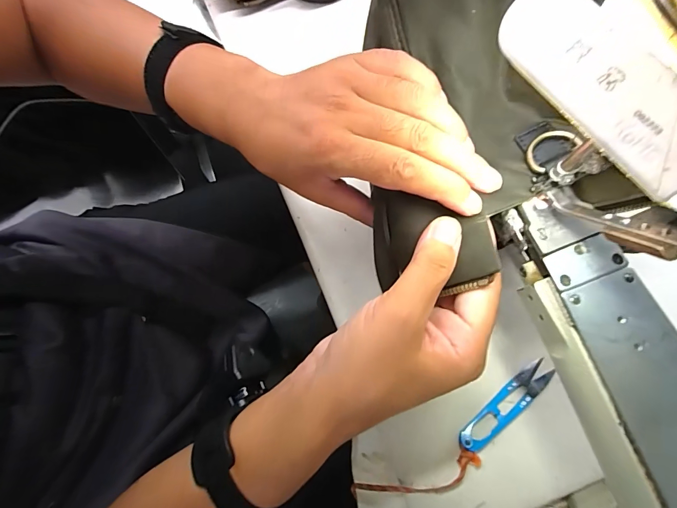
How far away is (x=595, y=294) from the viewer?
200mm

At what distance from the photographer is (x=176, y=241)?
1.553ft

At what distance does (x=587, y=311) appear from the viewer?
0.197m

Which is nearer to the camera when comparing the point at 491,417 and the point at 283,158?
the point at 283,158

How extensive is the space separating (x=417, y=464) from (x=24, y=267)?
407 mm

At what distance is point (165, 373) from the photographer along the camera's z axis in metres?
0.417

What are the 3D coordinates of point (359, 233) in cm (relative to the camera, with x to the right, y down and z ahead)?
(2.0, -2.0, 35.4)

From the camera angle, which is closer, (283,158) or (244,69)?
(283,158)

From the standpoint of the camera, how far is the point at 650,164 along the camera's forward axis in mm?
102

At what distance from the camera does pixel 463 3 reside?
0.649 ft

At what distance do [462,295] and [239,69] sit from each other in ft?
0.671

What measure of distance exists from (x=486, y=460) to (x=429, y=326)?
18.2 centimetres

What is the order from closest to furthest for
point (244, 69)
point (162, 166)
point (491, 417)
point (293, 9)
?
point (244, 69) → point (491, 417) → point (293, 9) → point (162, 166)

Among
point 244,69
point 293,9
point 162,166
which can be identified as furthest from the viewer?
point 162,166

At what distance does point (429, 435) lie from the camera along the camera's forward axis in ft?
1.020

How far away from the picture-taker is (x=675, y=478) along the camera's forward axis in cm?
17.5

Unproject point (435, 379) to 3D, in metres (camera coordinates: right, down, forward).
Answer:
(0.050, 0.065, 0.188)

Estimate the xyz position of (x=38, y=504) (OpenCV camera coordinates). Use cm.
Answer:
(-26.9, 22.5, 32.8)

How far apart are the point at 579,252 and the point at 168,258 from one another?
0.441 metres

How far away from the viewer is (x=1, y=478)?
0.300 meters

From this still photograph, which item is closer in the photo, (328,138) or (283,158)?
(328,138)

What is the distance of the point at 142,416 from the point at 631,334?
433 mm
